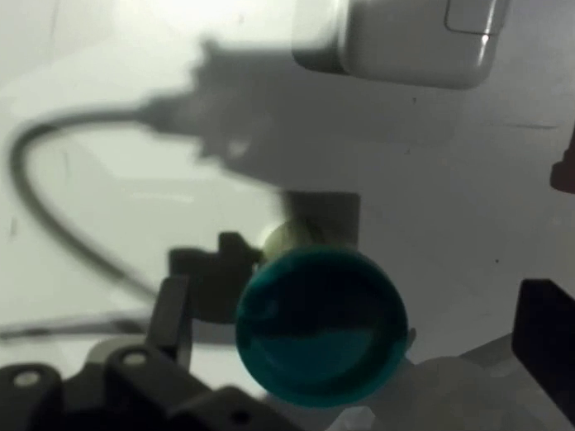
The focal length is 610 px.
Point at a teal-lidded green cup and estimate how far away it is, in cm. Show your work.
Pixel: (321, 316)
Opposite edges: (249, 282), (392, 371)
Apparent size = sqrt((392 - 249)^2 + (371 - 282)^2) = 168 px
Actual size ≈ 5.0 cm
Depth = focal length * actual size / apparent size = 610 * 5.0 / 168 = 18.2 cm
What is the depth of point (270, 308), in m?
0.178
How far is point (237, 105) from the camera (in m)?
0.216
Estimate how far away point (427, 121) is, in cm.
21.4
